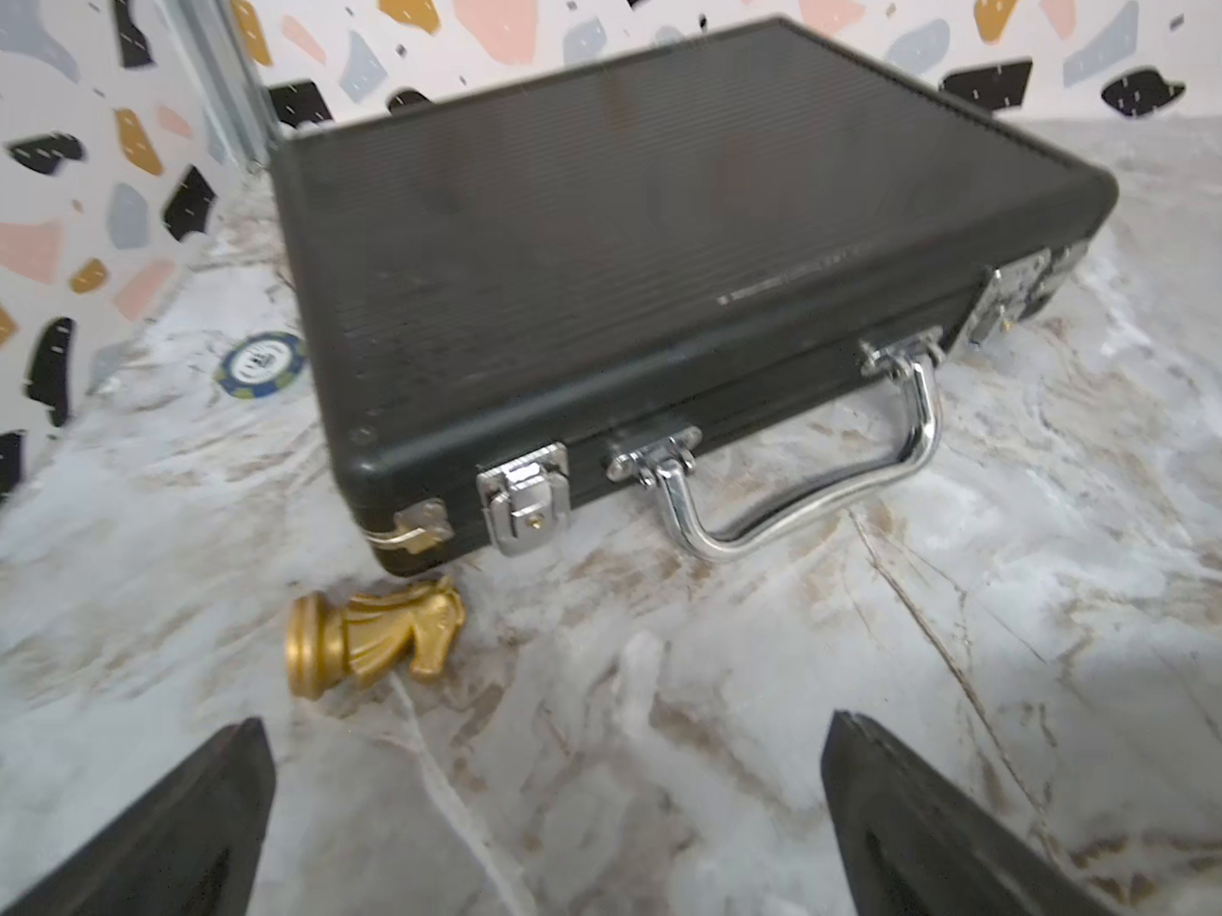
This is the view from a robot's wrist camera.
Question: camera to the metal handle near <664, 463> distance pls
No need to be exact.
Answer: Close to 0.19 m.

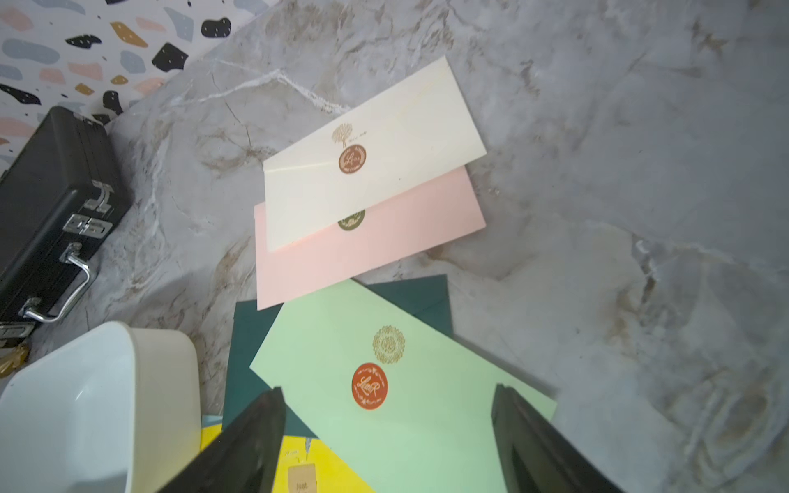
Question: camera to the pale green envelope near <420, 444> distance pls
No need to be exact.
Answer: Close to 0.20 m.

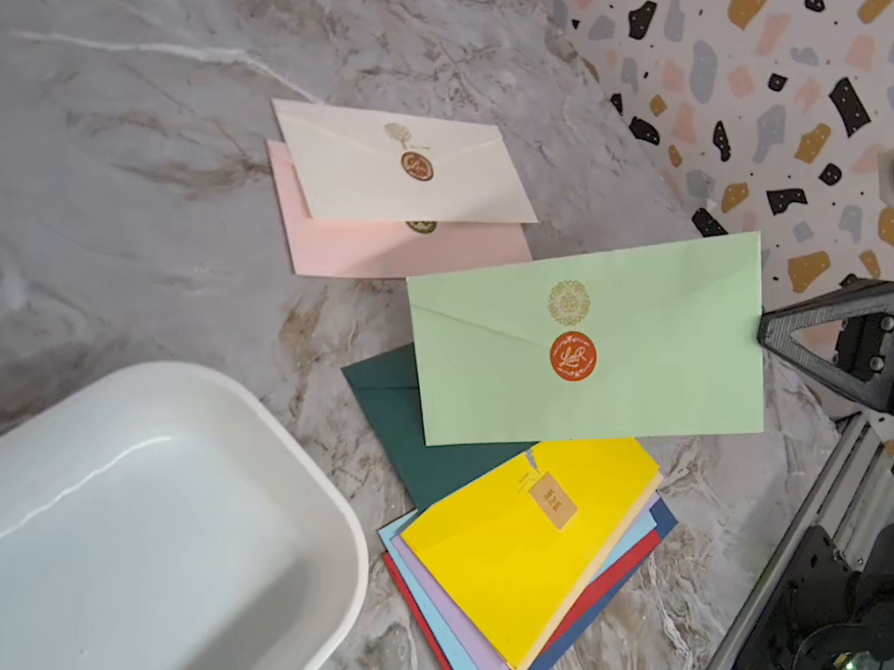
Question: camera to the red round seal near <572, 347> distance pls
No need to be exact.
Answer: Close to 0.34 m.

